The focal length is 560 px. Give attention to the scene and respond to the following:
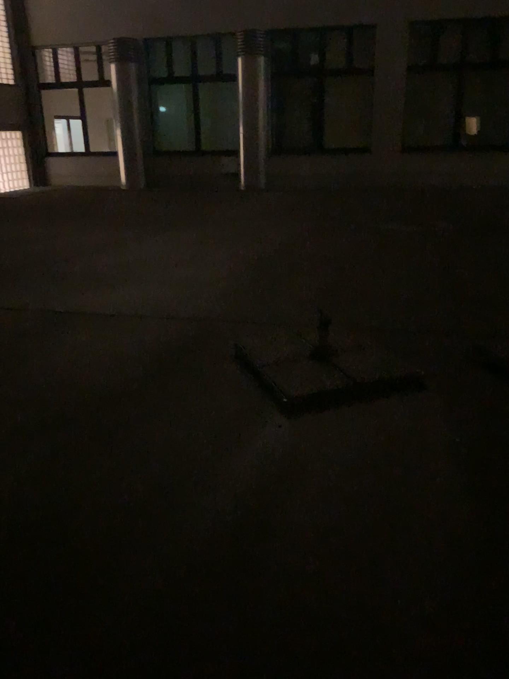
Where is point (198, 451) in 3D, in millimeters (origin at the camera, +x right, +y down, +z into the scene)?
(-254, 553, 2621)

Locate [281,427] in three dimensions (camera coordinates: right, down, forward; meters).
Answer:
(0.14, 0.47, 2.80)

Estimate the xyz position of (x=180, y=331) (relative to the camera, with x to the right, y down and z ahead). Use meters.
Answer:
(-0.53, 0.00, 4.05)

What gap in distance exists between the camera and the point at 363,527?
2.10 metres

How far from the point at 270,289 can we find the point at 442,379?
6.81 feet

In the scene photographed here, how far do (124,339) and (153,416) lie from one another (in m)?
1.14

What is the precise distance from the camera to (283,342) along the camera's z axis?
3.60 metres

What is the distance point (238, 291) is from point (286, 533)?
10.0 feet

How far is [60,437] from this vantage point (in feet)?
9.04

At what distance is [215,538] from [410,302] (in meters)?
3.05

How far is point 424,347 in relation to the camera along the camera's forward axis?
3674 mm

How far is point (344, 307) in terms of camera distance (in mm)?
4445

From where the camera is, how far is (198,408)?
2994mm

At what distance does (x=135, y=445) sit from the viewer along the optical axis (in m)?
2.68

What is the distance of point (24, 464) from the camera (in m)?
2.56

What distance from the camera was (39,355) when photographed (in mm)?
3713
